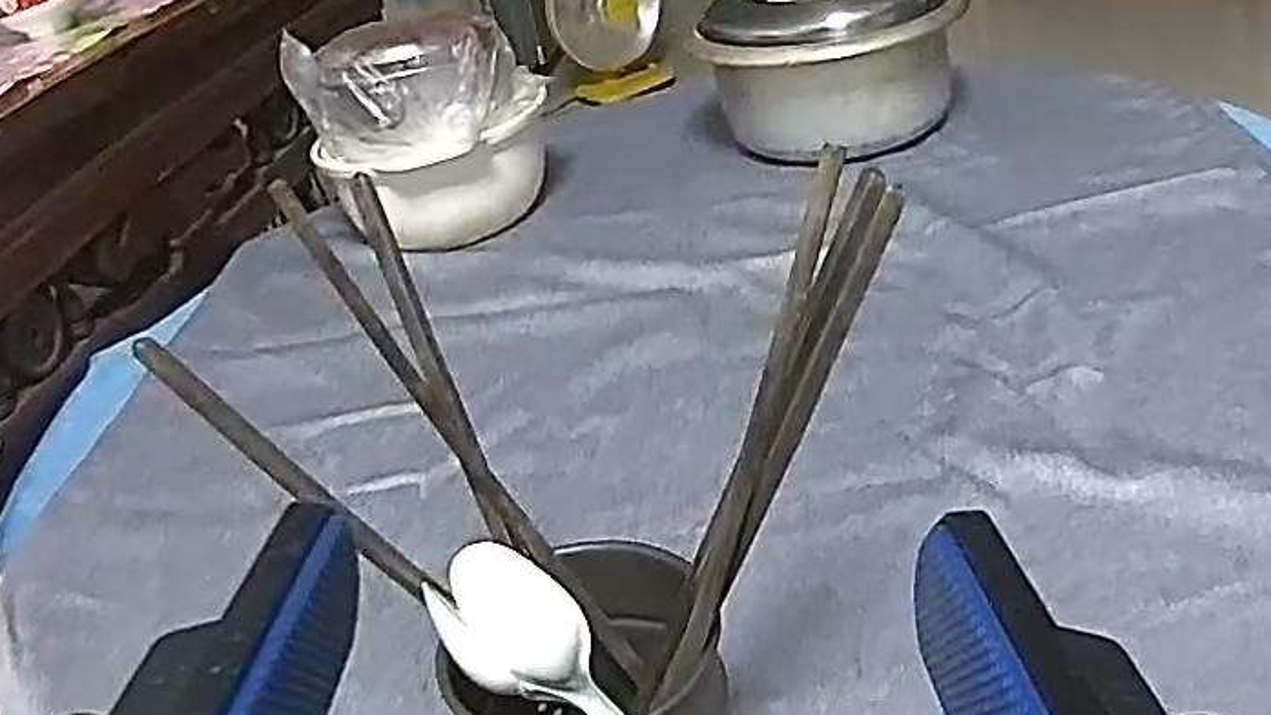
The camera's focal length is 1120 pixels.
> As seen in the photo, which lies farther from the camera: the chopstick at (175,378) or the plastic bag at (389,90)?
plastic bag
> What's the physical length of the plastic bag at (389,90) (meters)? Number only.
0.170
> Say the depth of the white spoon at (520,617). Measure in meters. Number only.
0.280
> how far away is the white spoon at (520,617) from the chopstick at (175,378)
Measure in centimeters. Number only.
11.7
